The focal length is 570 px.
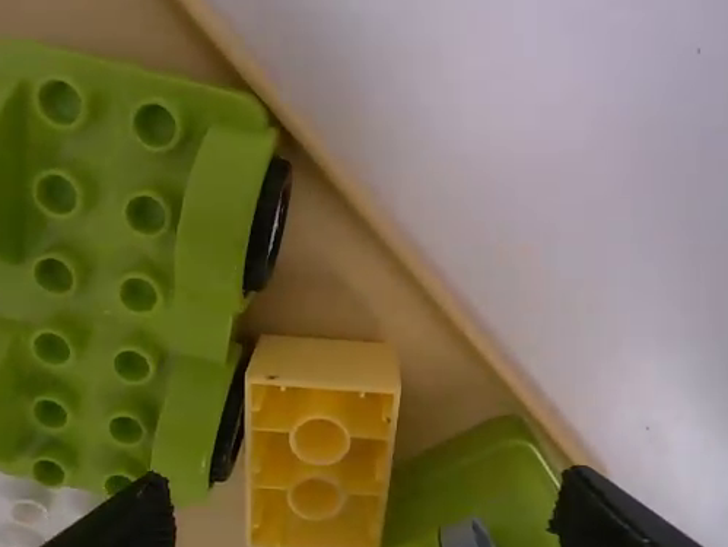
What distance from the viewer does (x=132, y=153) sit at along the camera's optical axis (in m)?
0.10

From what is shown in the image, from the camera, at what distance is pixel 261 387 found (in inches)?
4.63

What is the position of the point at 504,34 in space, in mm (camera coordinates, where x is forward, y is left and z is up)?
(115, -28, 47)

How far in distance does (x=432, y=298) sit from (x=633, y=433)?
6.9cm

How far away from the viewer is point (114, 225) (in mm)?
104

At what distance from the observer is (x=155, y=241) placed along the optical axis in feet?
0.35

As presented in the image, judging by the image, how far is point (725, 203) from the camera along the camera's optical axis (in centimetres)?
12.6

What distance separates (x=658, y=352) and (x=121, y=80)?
0.13 m

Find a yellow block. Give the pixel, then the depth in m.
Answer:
[320,442], 0.123 m

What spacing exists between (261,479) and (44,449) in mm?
48

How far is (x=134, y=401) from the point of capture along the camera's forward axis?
0.389ft

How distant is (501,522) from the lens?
124mm

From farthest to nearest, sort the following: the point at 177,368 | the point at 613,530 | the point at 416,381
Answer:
the point at 416,381
the point at 177,368
the point at 613,530

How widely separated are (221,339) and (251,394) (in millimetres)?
13

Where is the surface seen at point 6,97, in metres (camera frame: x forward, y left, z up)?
(0.094, 0.059, 0.029)

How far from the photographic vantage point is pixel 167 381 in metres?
0.12

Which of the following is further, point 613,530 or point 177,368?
point 177,368

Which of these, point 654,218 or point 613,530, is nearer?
point 613,530
